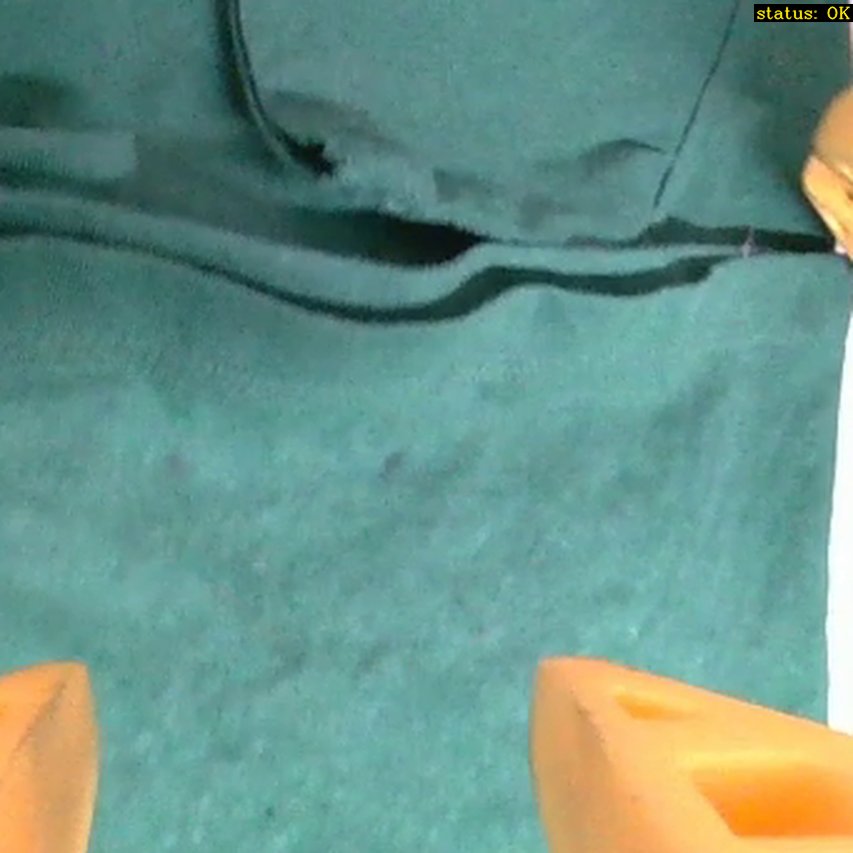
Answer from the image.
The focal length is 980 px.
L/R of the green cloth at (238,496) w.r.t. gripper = Left.
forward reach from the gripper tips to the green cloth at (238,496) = 8.2 centimetres.
